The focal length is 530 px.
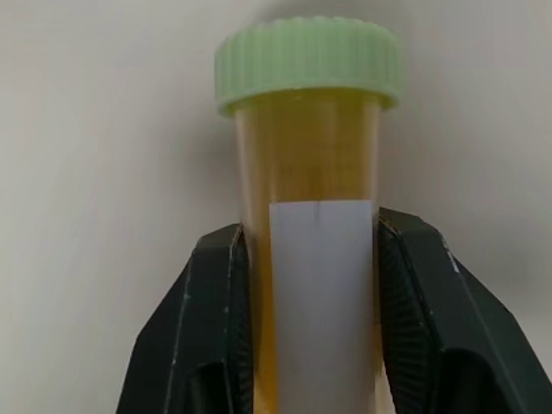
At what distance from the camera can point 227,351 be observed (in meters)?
0.07

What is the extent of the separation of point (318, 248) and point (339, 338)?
1.5 cm

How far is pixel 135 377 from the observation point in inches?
2.49

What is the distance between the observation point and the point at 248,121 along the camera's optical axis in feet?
0.29

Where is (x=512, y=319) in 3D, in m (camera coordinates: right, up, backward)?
(0.030, -0.014, -0.068)

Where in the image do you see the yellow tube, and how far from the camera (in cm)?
(310, 229), 8.4 cm

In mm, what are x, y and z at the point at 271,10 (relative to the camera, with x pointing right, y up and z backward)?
(-1, 42, -114)

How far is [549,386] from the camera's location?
62 mm

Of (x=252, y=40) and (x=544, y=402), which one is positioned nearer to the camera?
(x=544, y=402)

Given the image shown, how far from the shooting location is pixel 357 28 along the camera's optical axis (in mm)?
83

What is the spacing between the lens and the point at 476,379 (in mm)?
64

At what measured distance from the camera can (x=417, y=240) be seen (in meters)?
0.08

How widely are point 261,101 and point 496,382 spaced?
53mm

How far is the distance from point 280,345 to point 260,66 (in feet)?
0.15

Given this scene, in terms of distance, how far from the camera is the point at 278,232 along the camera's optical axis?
8.6cm

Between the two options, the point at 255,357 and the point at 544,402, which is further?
the point at 255,357

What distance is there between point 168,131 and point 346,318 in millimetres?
54
